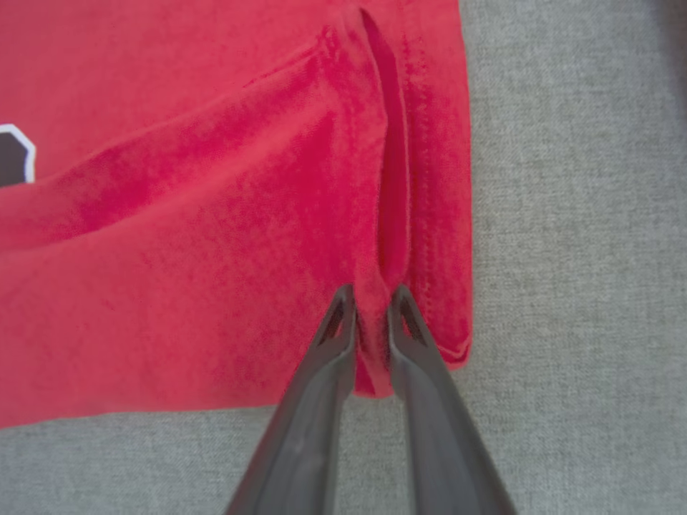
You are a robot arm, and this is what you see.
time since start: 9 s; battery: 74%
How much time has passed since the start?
9 seconds
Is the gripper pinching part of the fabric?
Yes, its two fingers are closed on a fold of the fabric.
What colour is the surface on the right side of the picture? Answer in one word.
Grey
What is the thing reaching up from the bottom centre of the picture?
A two-fingered gripper
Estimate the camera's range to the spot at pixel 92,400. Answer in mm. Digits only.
117
